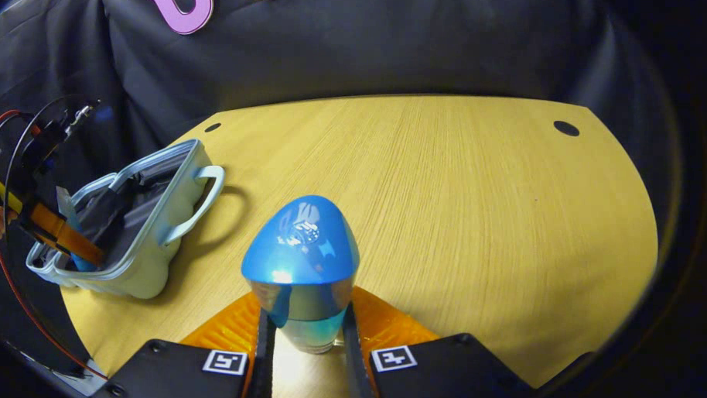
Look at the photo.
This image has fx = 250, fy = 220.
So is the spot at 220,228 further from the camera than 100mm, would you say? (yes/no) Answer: yes
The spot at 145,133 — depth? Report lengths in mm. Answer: approximately 786mm
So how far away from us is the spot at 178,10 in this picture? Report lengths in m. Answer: approximately 0.393m
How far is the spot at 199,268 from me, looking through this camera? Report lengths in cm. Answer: approximately 25.4cm
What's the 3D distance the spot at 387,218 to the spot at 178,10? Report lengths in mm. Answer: approximately 865mm
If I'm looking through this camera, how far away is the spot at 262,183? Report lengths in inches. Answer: approximately 14.6in
